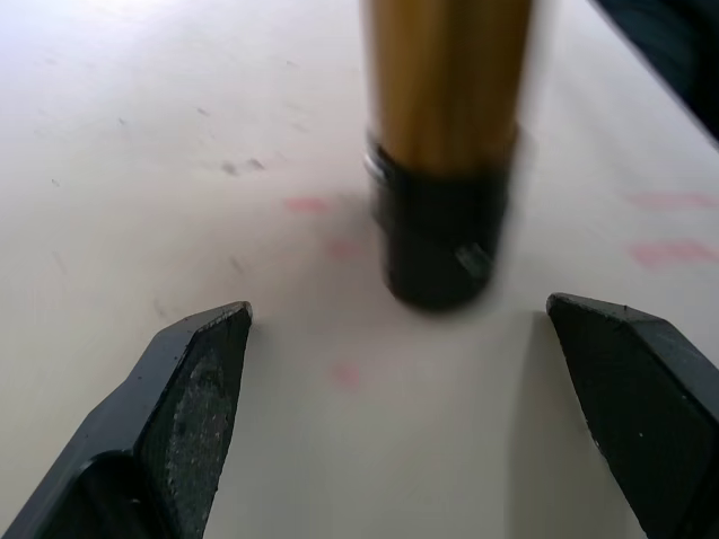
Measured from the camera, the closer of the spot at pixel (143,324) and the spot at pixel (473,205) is the spot at pixel (473,205).
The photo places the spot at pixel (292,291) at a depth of 11.1 cm.
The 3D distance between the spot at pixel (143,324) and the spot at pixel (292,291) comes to 3.7 cm.
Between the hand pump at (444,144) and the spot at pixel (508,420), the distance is 5.7 cm.
